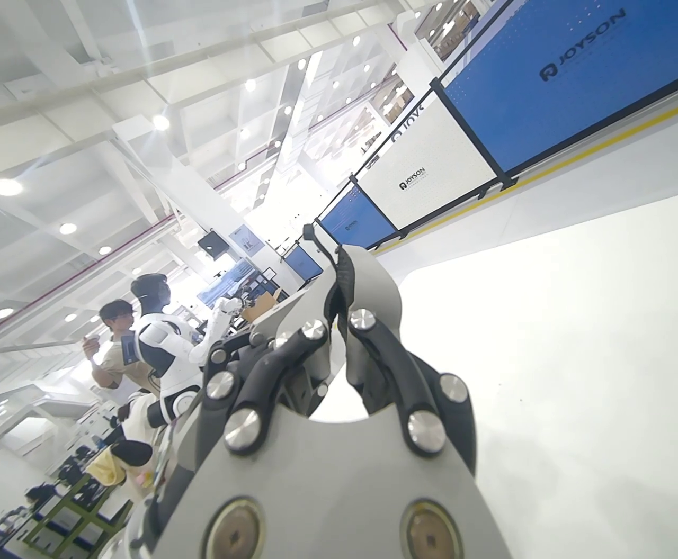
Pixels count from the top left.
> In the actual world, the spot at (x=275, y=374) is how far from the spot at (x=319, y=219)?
3.9 m.
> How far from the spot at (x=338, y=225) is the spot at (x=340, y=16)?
4.3 m.
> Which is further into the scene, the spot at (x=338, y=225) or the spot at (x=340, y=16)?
The spot at (x=340, y=16).
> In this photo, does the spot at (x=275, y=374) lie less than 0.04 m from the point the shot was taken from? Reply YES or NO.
NO.
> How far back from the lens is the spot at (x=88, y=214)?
4.0 m.
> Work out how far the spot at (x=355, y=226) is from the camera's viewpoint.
3.5 m.
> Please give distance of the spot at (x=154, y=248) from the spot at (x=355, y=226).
4.8 m.
